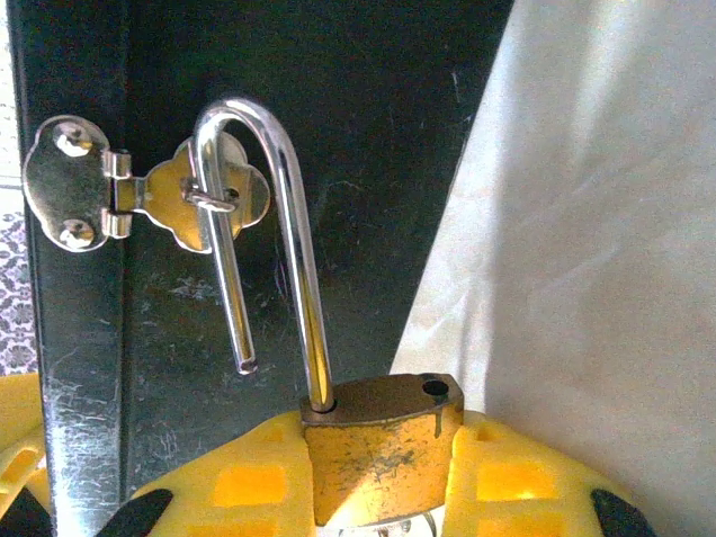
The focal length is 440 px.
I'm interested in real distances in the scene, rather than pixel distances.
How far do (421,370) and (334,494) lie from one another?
60mm

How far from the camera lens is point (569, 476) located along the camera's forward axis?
0.065 meters

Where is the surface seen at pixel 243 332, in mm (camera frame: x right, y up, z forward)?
(-22, -12, 85)

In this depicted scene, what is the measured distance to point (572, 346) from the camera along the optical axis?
0.078 meters

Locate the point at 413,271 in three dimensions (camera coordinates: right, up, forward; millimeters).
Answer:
(14, -1, 113)

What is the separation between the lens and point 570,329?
0.079 metres

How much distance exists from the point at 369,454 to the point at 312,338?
23mm

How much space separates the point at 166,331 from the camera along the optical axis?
91mm

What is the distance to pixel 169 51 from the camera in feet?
0.221

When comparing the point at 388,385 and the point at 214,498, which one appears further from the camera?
the point at 388,385

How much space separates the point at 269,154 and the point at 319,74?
2.1 cm

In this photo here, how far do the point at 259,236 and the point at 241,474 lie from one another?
0.042 metres

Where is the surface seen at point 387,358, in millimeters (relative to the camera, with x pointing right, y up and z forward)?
(9, -26, 127)

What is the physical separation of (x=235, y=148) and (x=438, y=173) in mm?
47

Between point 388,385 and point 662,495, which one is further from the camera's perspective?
point 388,385

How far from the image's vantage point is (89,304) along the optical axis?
0.269ft

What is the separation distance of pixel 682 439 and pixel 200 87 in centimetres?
9.0

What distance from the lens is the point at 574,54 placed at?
0.258ft

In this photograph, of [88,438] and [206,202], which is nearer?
[206,202]

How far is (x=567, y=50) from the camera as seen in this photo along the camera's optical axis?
80 millimetres

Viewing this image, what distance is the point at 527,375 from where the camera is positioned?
87 mm
